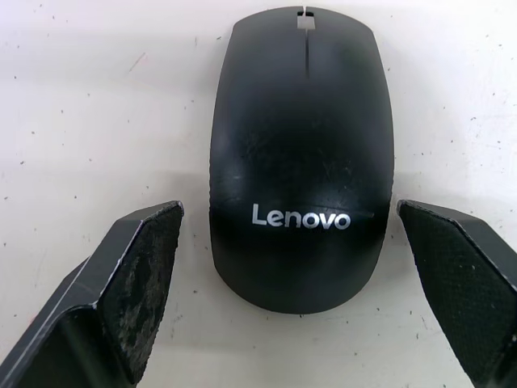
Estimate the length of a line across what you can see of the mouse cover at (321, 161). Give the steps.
True size ≈ 5.6 cm
Edges: (210, 155), (393, 165)
Apparent size = sqrt((393 - 210)^2 + (165 - 155)^2) = 183 px
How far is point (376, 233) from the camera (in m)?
0.09
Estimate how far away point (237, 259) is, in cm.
9.1
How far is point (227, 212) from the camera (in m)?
0.09
